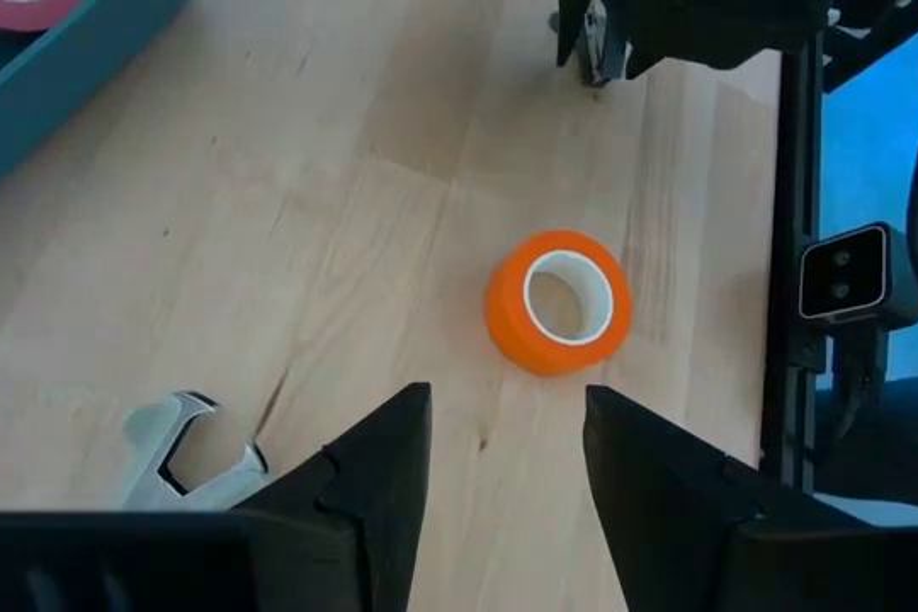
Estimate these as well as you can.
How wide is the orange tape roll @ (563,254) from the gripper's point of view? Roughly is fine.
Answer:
6 centimetres
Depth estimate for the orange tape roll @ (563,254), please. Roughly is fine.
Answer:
24 centimetres
